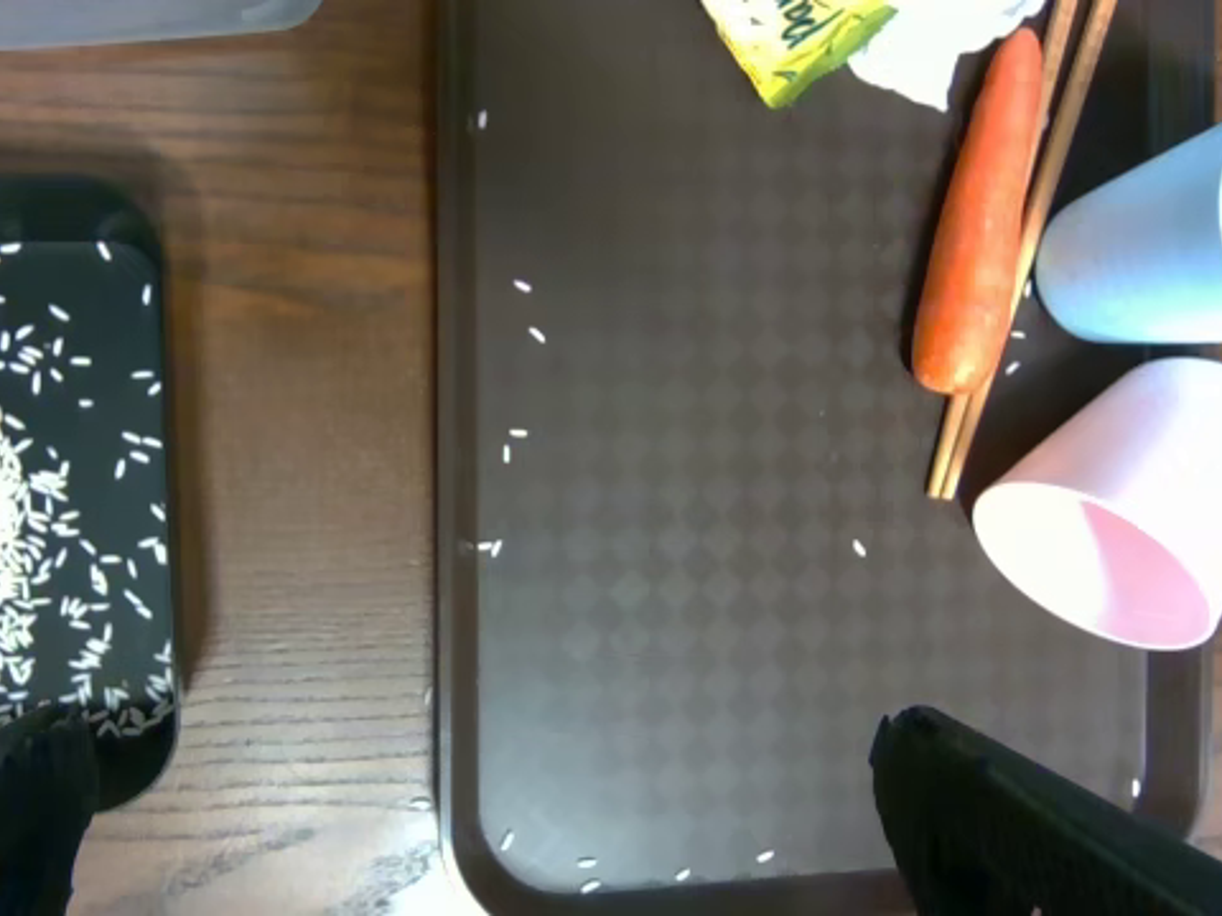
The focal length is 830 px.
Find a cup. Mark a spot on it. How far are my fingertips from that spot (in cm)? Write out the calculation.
Where the fingertips would meet: pixel (484, 751), depth ≈ 9.5 cm
Cup: pixel (1167, 466), depth ≈ 25.7 cm
Forward = object depth − fingertip depth = 25.7 − 9.5 = 16.2 cm
Right of the fingertips ≈ 21.3 cm
Down from the fingertips ≈ -3.1 cm
Straight-line distance = √(forward² + right² + down²) = √(16.2² + 21.3² + (-3.1)²) = 26.9 cm
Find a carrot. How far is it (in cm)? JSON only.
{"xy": [963, 314], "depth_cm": 28.9}
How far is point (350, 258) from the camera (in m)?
0.286
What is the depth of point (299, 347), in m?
0.284
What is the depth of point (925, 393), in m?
0.313
